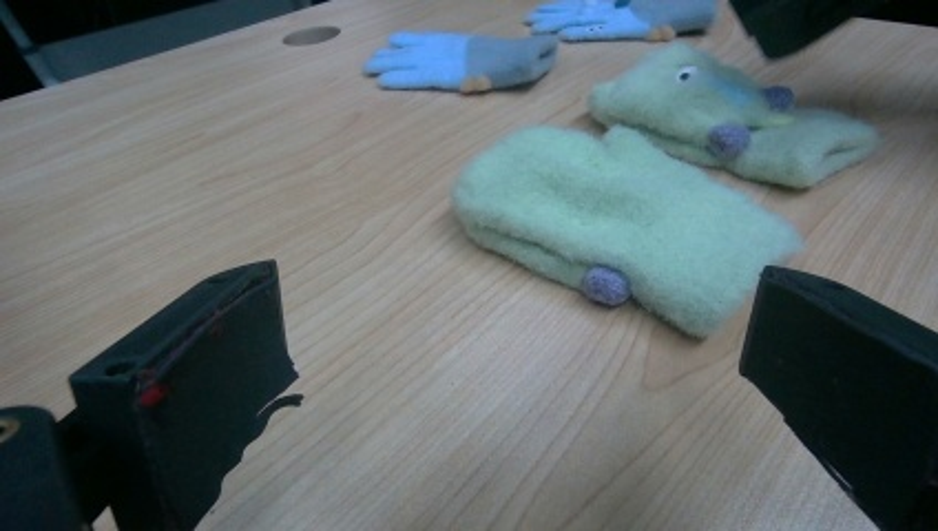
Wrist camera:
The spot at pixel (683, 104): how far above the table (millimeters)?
23
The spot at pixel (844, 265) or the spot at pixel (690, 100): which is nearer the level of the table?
spot at pixel (844, 265)
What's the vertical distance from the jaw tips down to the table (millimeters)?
42
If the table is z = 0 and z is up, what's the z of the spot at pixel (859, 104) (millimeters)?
0
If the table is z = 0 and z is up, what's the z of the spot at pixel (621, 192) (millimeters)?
22
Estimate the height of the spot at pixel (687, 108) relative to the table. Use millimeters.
22
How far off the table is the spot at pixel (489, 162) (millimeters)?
27
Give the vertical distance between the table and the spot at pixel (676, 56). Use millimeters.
33
